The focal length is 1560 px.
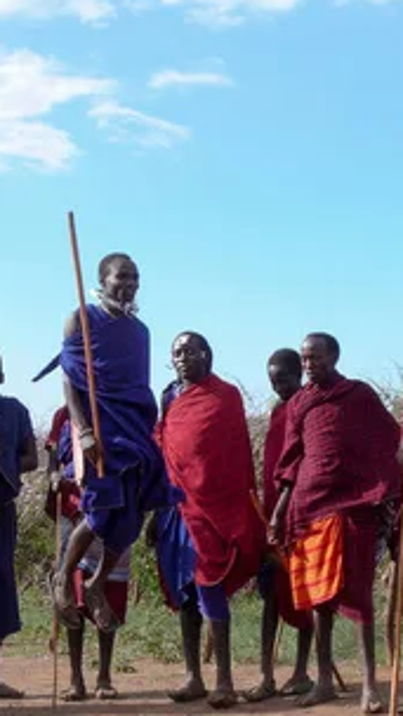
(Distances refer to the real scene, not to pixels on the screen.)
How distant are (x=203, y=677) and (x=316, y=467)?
2126 millimetres

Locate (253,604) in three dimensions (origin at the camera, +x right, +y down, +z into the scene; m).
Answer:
(0.47, 2.24, 14.07)

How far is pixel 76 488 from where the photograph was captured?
9408 mm

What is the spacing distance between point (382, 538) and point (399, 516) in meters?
0.28

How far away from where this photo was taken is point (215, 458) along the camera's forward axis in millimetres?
9114

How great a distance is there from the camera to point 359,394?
352 inches

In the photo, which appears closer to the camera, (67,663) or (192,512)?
(192,512)

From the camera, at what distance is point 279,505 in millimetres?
9072

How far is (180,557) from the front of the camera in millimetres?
9212

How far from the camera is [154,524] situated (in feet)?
31.6

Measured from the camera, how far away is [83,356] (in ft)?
29.7

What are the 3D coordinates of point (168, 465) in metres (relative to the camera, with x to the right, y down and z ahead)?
(-0.20, 0.64, 9.23)

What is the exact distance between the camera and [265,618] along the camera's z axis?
938 centimetres

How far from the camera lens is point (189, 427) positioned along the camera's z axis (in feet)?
30.0

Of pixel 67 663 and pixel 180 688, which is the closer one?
pixel 180 688

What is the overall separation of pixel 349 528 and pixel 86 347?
180 cm

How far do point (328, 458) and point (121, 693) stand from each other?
6.99 ft

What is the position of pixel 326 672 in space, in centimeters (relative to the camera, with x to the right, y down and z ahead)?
(72, 181, 886)

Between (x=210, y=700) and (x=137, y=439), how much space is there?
1.58 meters

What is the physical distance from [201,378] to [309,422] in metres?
0.73
